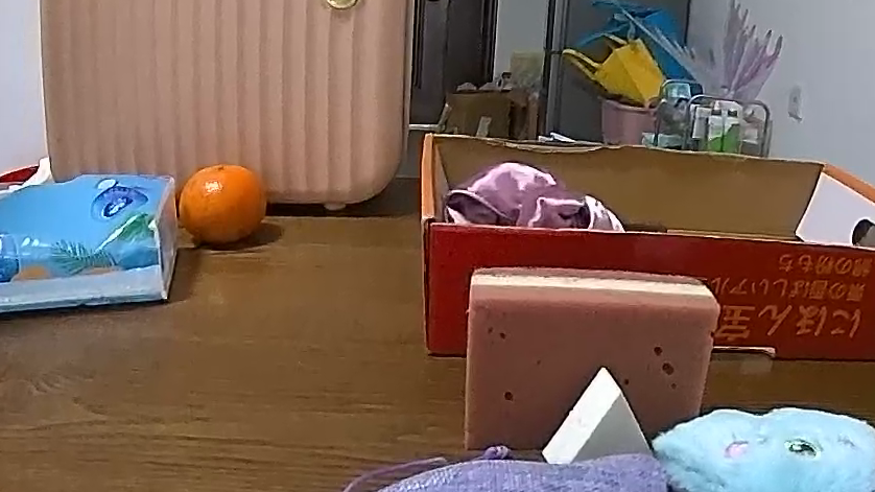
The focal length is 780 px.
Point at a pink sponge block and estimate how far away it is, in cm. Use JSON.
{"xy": [542, 327], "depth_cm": 29.7}
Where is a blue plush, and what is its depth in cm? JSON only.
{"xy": [780, 477], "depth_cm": 25.2}
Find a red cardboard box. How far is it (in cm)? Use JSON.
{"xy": [780, 294], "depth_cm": 39.3}
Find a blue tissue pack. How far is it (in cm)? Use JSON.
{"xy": [96, 237], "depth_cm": 39.6}
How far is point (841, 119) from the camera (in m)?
1.637
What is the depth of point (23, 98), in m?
2.379
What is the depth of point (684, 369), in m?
0.310
